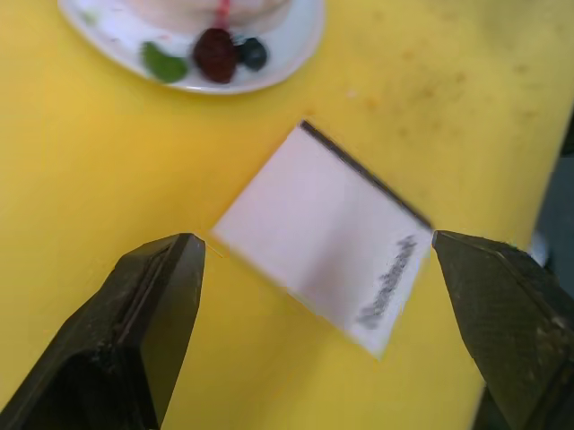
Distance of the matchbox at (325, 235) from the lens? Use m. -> 0.159 meters
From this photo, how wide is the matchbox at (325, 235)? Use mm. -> 90 millimeters
